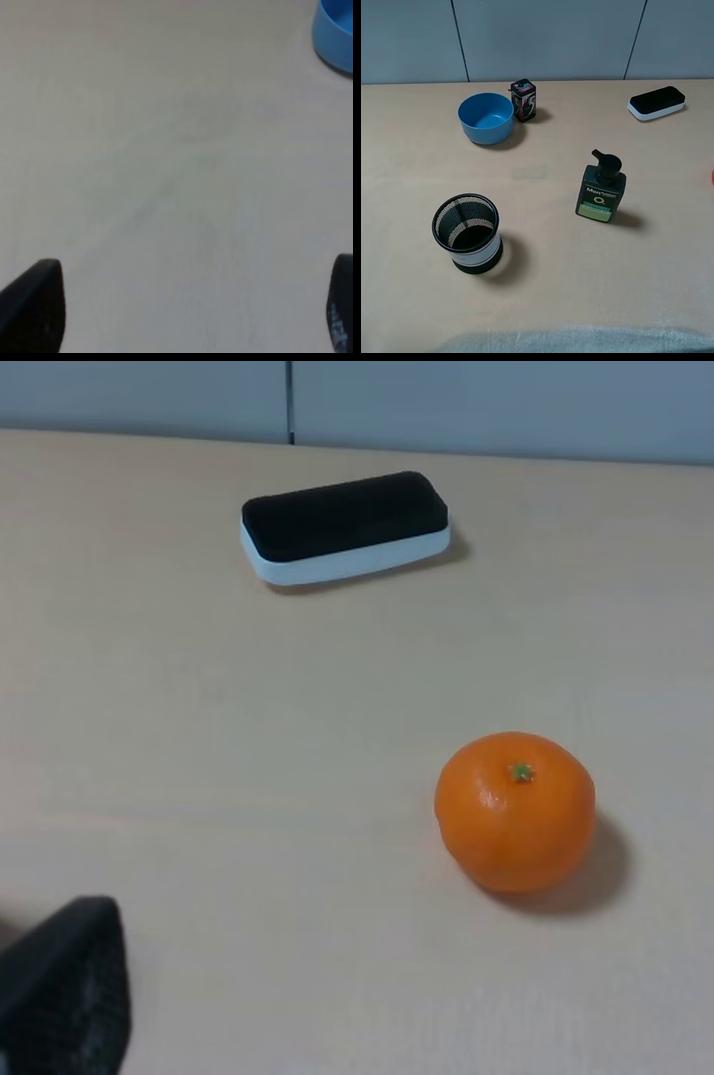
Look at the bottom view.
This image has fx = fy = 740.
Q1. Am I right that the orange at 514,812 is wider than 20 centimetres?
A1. No

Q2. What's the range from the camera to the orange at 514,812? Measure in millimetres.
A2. 345 millimetres

